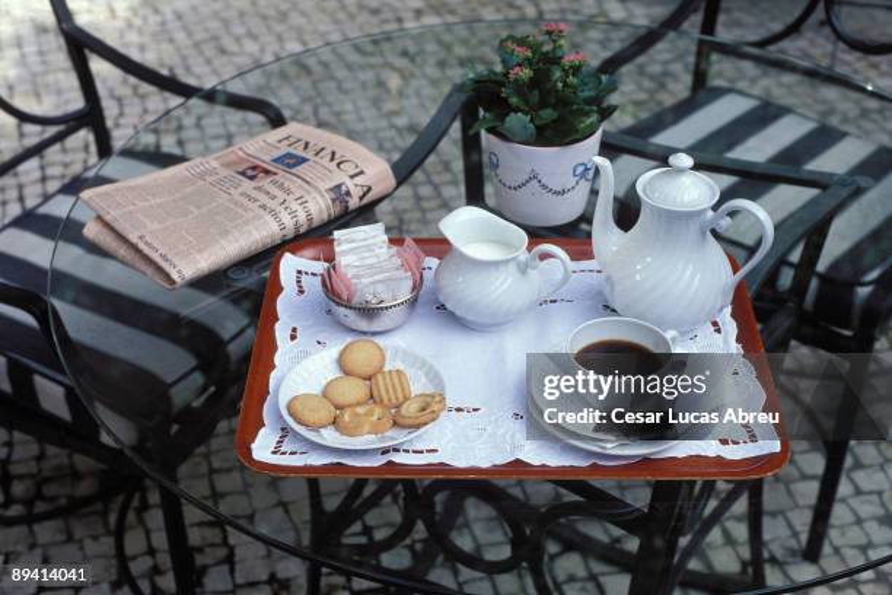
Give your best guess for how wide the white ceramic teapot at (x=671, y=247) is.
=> 0.17 meters
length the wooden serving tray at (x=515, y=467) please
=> 0.48 meters
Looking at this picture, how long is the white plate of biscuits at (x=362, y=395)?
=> 0.15 meters
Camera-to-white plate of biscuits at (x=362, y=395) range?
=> 1.41 meters
